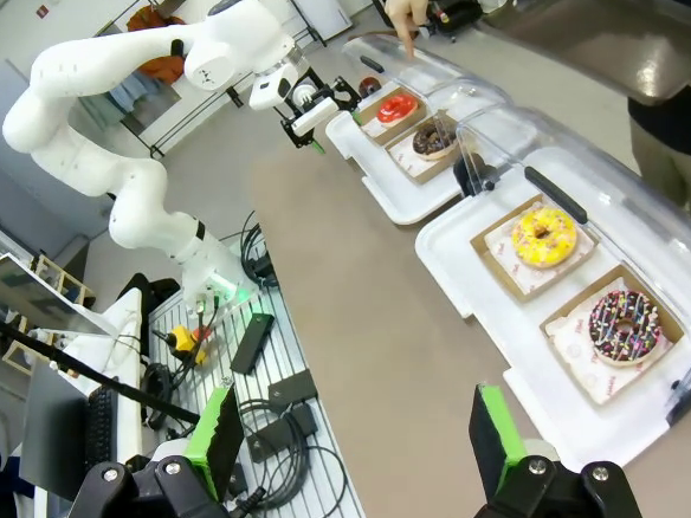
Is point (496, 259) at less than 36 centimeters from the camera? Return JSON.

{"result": false}

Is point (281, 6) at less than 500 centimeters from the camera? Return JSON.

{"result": true}

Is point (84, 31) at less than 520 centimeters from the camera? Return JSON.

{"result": true}

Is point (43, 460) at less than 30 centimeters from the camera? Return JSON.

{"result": false}

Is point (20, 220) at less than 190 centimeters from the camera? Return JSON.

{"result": false}

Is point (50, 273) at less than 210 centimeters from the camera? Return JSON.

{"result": false}

